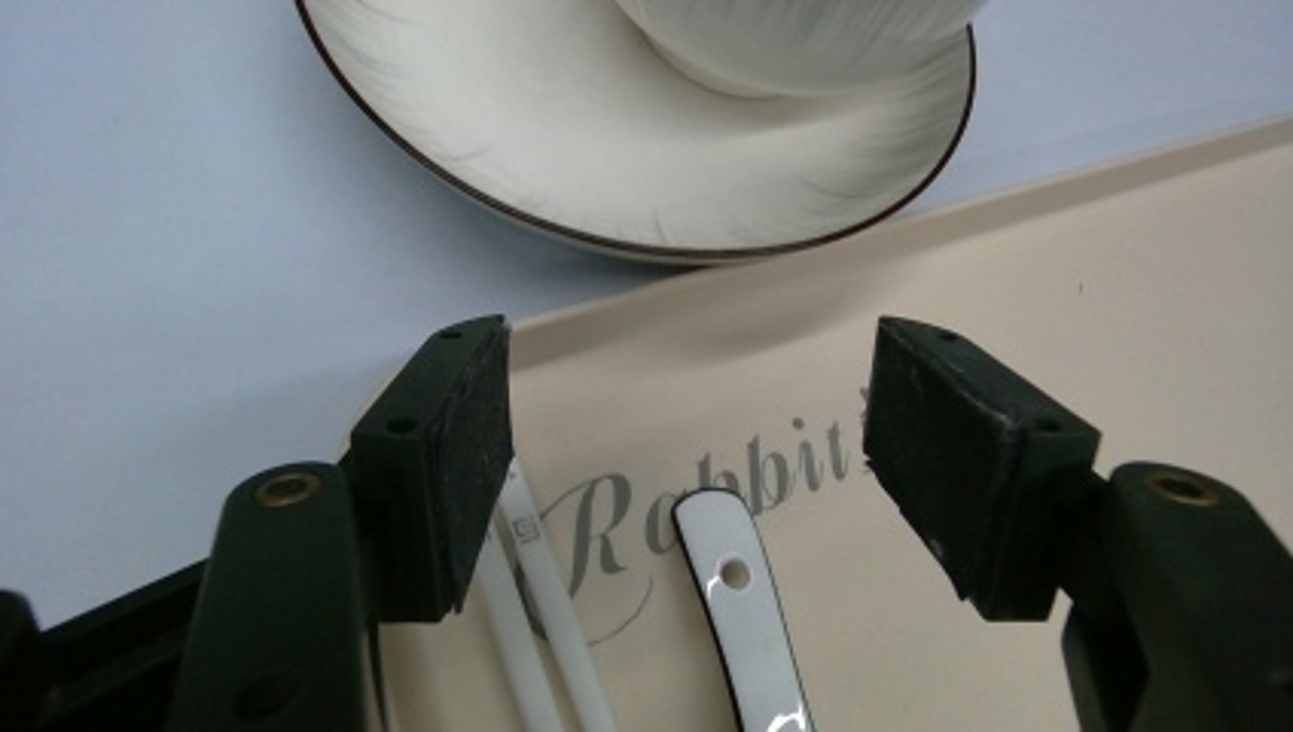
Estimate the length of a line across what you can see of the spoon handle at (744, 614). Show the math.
True span ≈ 1.6 cm
Edge pixels: (713, 624), (780, 603)
Apparent span = √((780 − 713)² + (624 − 603)²) = 70 px
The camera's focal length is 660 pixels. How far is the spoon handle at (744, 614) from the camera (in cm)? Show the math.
Depth = focal length × true span ÷ apparent span = 660 × 1.6 ÷ 70 = 15.1 cm
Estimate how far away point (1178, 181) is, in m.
0.23
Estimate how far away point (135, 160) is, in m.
0.15
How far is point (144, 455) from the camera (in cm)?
13.2
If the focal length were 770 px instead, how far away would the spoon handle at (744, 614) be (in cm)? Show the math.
Depth = focal length × true span ÷ apparent span = 770 × 1.6 ÷ 70 = 17.6 cm
